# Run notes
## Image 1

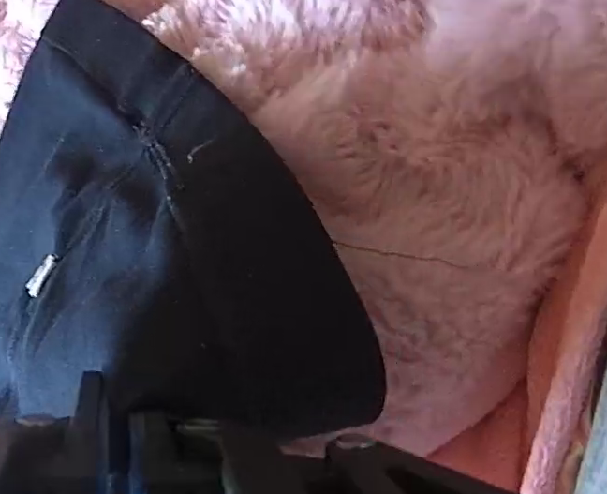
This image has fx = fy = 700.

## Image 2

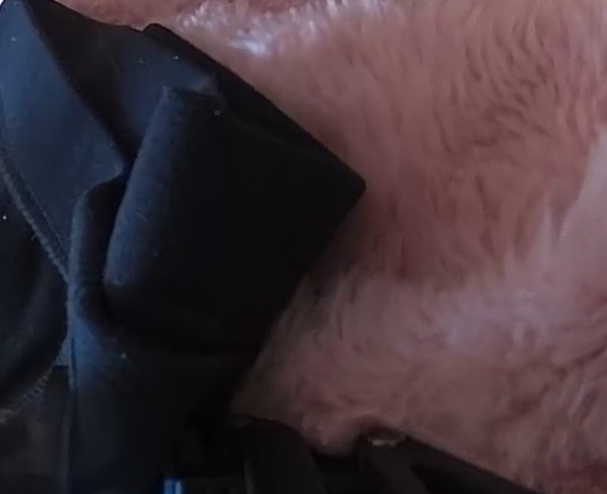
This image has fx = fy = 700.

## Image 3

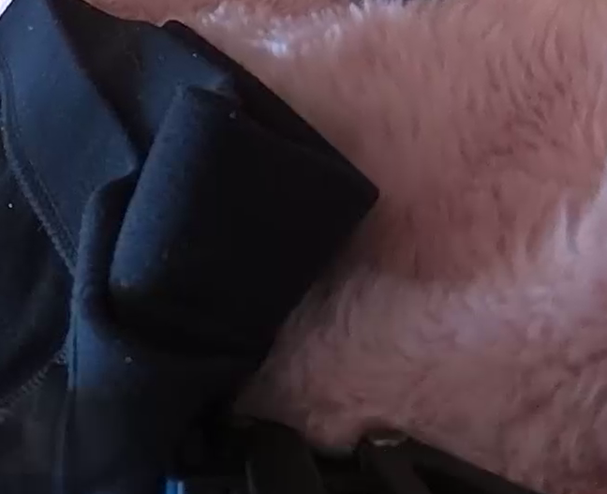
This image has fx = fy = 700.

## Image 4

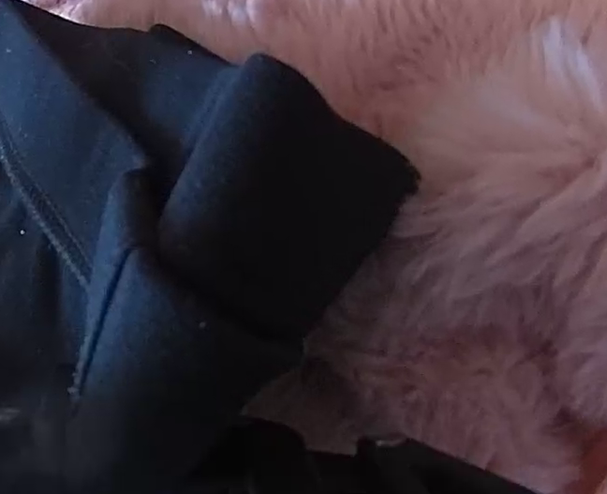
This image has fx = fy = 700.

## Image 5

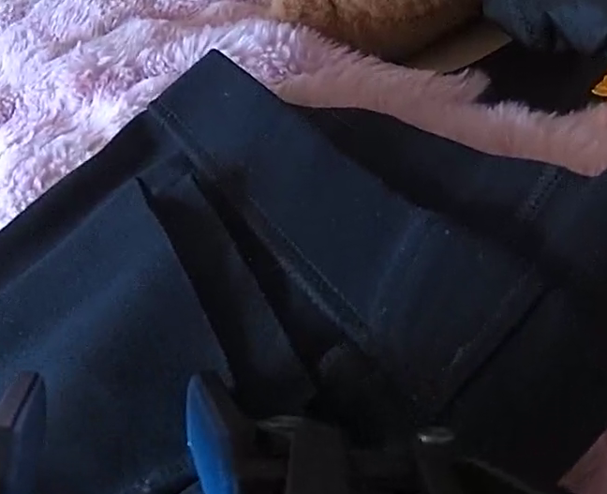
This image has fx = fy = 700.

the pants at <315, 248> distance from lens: 167 mm
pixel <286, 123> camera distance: 197 mm
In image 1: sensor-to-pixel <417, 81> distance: 213 mm
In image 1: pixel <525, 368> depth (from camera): 194 mm
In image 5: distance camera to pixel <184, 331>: 162 mm
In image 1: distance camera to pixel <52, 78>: 352 mm
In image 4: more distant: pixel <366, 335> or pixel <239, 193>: Pixel <366, 335>
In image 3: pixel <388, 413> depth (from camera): 105 mm
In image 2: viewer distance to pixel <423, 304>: 113 mm
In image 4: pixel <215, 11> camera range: 182 mm
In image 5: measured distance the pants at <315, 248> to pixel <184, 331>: 36 mm
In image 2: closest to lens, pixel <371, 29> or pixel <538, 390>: Pixel <538, 390>
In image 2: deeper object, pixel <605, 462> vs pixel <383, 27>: Pixel <383, 27>
